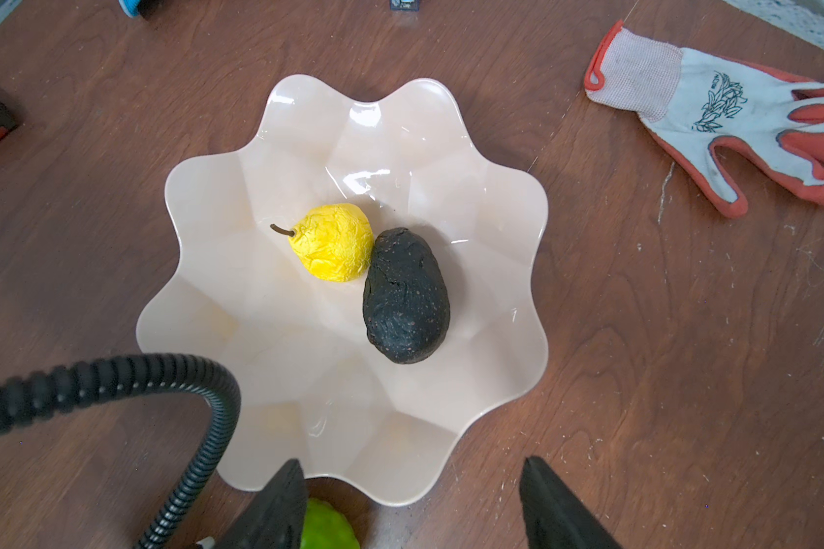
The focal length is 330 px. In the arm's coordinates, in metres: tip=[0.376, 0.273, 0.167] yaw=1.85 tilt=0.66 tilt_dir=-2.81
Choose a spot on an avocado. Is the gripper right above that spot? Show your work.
Avocado: at (405, 296)
Where the gripper would land: (419, 409)
Offset right in the picture ≈ -0.007 m
Offset up in the picture ≈ 0.066 m
Picture right, in the arm's axes = (cos(yaw), sin(yaw)) = (cos(1.85), sin(1.85)) = (-0.276, 0.961)
Picture up, in the arm's axes = (-sin(yaw), cos(yaw)) = (-0.961, -0.276)
Move = offset right × picture right + offset up × picture up = -0.007 × (-0.276, 0.961) + 0.066 × (-0.961, -0.276) = (-0.061, -0.025) m
Target = tip + move = (0.376, 0.273) + (-0.061, -0.025) = (0.315, 0.248) m
Length of the move = √((-0.061)² + (-0.025)²) = 0.066 m
Lined up (within 0.02 m)? 0.066 ≥ 0.02, so no
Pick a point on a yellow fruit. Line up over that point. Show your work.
Yellow fruit: at (335, 248)
Where the gripper would land: (419, 409)
Offset right in the picture ≈ -0.055 m
Offset up in the picture ≈ 0.099 m
Picture right, in the arm's axes = (cos(yaw), sin(yaw)) = (cos(1.85), sin(1.85)) = (-0.276, 0.961)
Picture up, in the arm's axes = (-sin(yaw), cos(yaw)) = (-0.961, -0.276)
Move = offset right × picture right + offset up × picture up = -0.055 × (-0.276, 0.961) + 0.099 × (-0.961, -0.276) = (-0.080, -0.080) m
Target = tip + move = (0.376, 0.273) + (-0.080, -0.080) = (0.296, 0.193) m
Length of the move = √((-0.080)² + (-0.080)²) = 0.113 m
Lined up before moving (within 0.02 m)? 0.113 ≥ 0.02, so no
